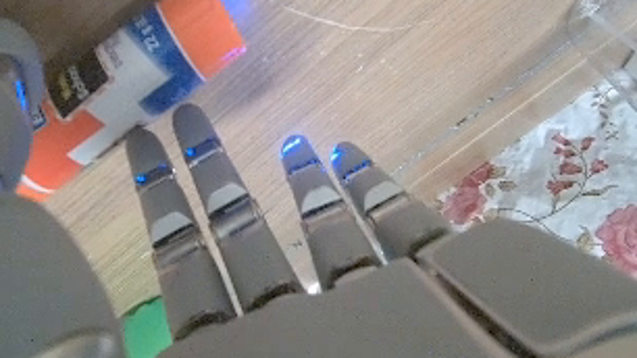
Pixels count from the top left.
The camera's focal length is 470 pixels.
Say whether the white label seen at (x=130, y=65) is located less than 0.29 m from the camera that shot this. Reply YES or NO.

YES

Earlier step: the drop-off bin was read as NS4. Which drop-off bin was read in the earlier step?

Bin NS4

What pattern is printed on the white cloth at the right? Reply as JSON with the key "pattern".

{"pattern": "floral"}

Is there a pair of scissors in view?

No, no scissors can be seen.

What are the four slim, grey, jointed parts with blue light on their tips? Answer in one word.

Fingers

